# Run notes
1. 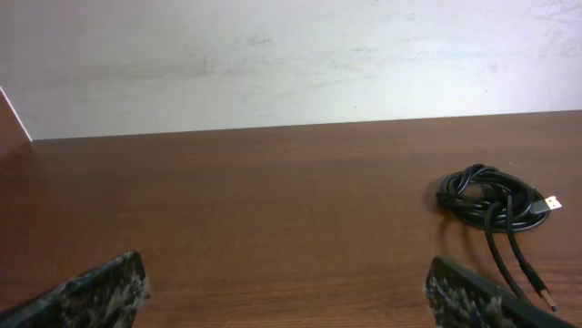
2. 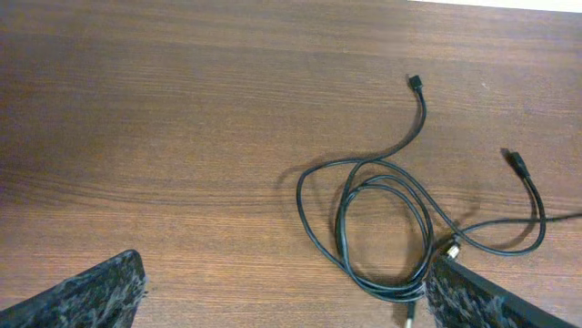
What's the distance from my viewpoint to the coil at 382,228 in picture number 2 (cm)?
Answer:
37.3 cm
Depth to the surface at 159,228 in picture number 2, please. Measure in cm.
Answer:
35.3 cm
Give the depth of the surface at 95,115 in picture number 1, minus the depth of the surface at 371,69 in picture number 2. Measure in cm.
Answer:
12.8 cm
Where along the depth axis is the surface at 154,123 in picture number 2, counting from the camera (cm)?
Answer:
41.1 cm
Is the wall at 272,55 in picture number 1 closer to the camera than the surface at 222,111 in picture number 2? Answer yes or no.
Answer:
no
